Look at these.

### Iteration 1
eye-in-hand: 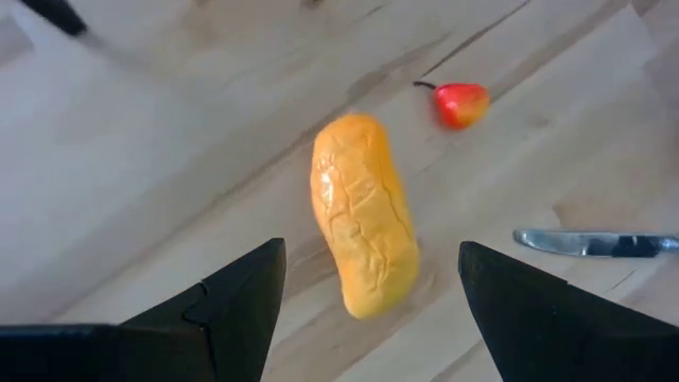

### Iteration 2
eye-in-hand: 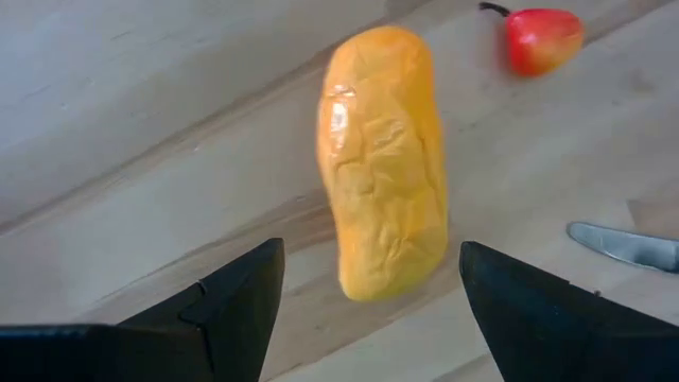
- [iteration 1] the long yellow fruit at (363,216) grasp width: 0.051 m.
